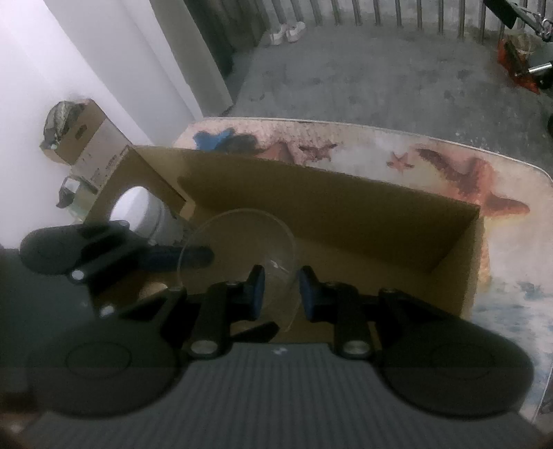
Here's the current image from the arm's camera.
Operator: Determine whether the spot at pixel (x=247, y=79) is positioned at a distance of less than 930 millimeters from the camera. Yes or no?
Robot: no
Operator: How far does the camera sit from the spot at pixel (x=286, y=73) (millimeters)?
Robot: 1474
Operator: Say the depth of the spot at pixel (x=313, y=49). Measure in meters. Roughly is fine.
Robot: 1.56
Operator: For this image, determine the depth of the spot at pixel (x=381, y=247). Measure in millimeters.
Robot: 210
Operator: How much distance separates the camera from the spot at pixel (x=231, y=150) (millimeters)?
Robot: 366
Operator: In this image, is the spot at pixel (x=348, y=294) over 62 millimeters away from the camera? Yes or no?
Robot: yes
